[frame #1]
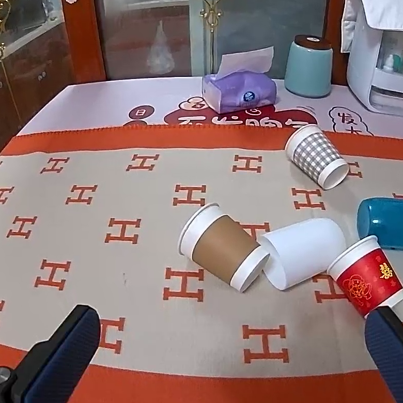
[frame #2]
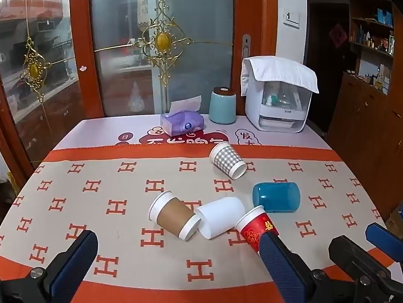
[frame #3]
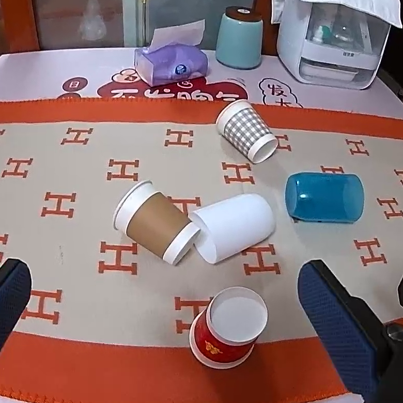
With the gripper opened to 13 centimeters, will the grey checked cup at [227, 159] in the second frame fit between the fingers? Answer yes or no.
Yes
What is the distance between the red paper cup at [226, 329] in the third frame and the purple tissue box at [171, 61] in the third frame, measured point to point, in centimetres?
Straight-line distance, the red paper cup at [226, 329] in the third frame to the purple tissue box at [171, 61] in the third frame: 53.2 centimeters.
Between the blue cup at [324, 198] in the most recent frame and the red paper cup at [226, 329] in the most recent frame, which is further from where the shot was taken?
Comparing how far the red paper cup at [226, 329] in the most recent frame and the blue cup at [324, 198] in the most recent frame are from the camera, the farther is the blue cup.
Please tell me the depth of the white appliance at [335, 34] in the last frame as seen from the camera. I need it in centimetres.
The photo places the white appliance at [335, 34] in the last frame at a depth of 59.8 centimeters.
